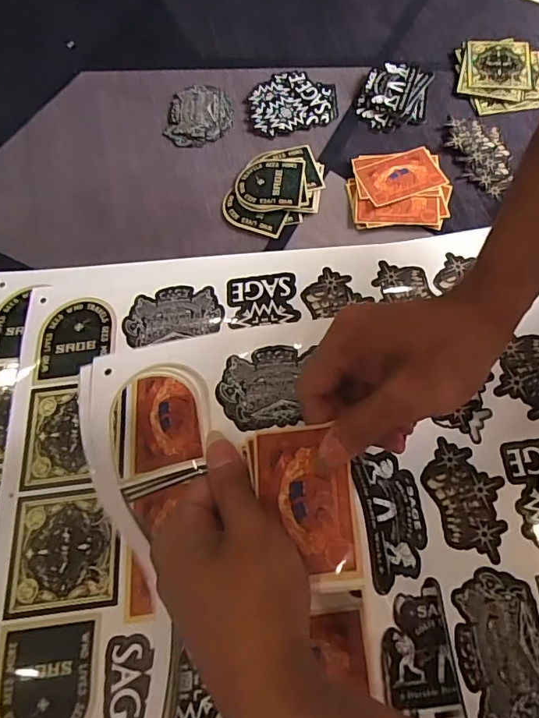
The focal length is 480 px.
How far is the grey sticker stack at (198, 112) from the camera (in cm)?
52.2
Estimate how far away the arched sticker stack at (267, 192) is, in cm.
47.7
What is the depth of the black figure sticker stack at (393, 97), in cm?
52.1
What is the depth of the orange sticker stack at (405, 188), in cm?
47.1
